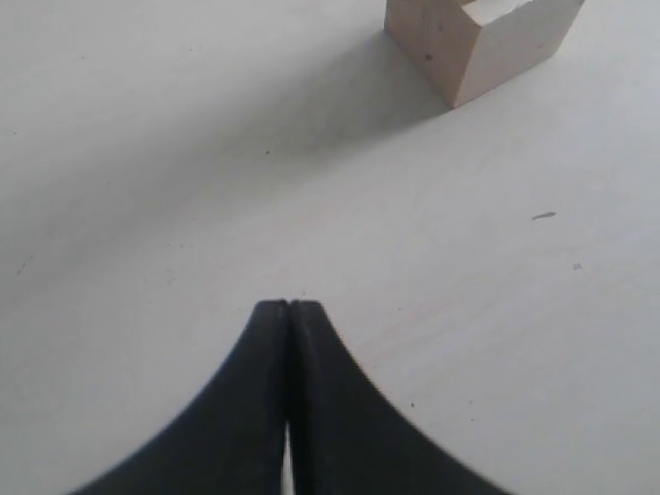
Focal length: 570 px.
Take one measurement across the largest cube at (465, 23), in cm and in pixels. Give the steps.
Actual span ≈ 11.1 cm
Endpoints: (385, 23), (572, 23)
Span in pixels = 572 - 385 = 187 px
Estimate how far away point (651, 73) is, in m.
0.357
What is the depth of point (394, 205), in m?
0.338
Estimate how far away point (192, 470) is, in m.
0.062
